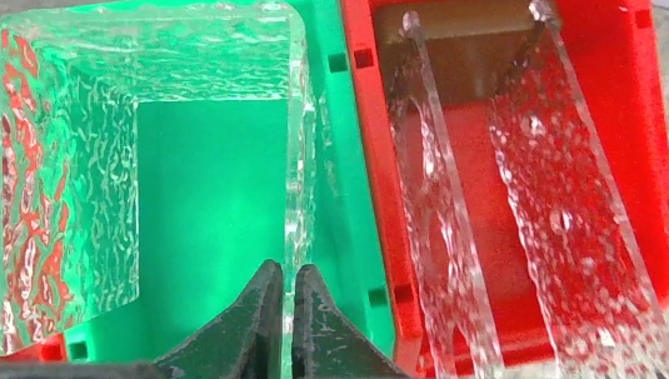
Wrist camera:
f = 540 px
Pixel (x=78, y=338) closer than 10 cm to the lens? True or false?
False
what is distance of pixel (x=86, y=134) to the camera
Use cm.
Its depth is about 19.2 cm.
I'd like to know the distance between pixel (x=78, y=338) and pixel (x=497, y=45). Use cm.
Best guess: 20.1 cm.
